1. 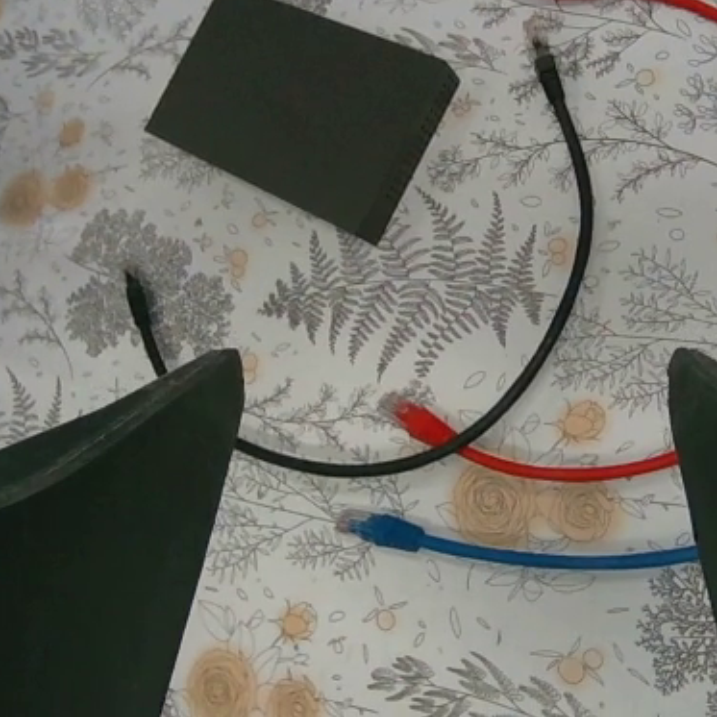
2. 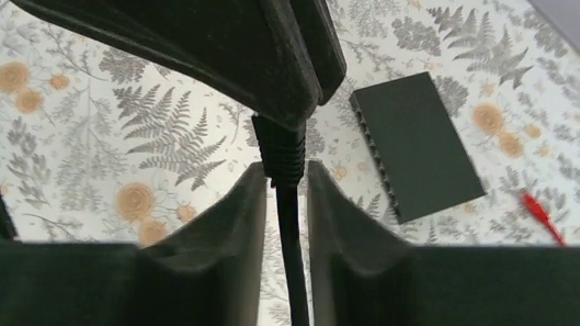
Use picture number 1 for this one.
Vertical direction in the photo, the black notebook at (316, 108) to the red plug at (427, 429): down.
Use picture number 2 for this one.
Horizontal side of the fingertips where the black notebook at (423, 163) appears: right
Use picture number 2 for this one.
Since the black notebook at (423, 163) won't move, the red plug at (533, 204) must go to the left in the image to meet it.
